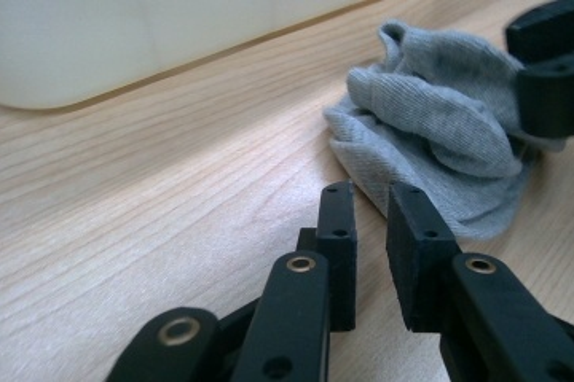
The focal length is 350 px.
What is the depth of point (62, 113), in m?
0.127
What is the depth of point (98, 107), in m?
0.131
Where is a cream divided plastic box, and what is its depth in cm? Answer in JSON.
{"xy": [82, 46], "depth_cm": 11.3}
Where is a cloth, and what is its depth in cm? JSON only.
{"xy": [424, 120], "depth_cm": 10.4}
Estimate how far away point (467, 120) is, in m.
0.099
